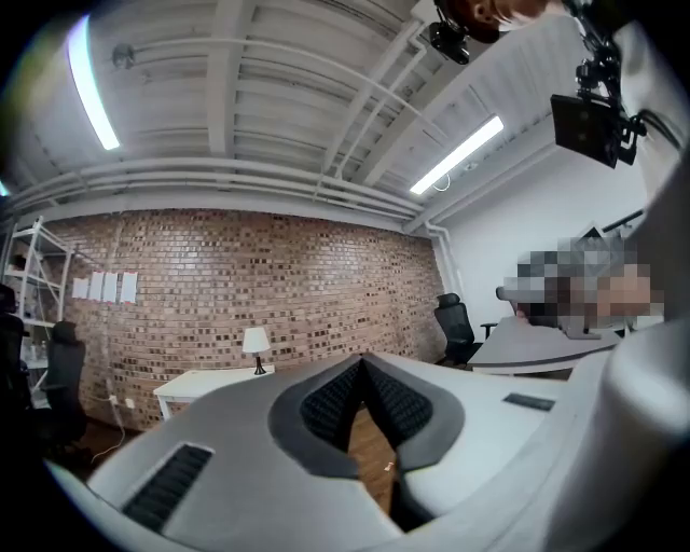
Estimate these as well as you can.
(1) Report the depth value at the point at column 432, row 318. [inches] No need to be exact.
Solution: approximately 95 inches
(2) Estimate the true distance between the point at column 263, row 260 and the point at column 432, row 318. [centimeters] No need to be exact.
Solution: approximately 251 centimeters
